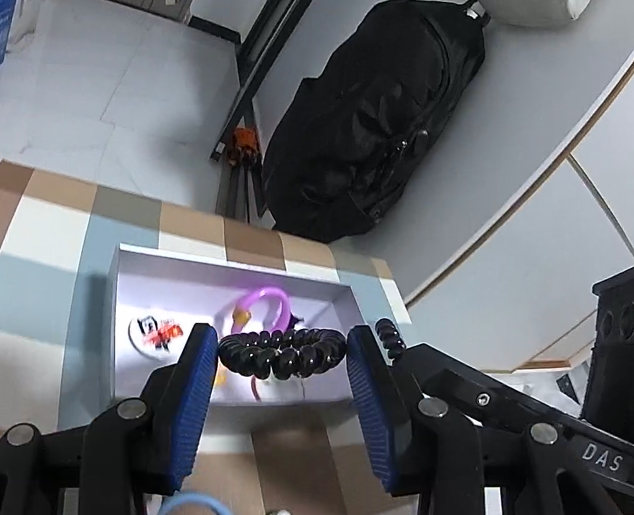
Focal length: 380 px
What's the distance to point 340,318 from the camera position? 0.306 meters
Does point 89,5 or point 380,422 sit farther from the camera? Point 89,5
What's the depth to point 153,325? 0.244 meters
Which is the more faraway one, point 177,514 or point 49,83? Point 49,83
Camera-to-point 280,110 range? 1.169 meters
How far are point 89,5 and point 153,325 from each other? 2.200 meters
